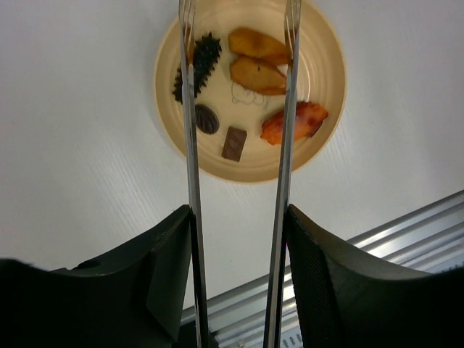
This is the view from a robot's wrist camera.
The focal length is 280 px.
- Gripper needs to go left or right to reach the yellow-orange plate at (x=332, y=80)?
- right
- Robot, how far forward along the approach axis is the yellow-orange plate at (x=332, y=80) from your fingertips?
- ~19 cm
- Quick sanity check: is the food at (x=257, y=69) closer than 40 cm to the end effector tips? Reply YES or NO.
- YES
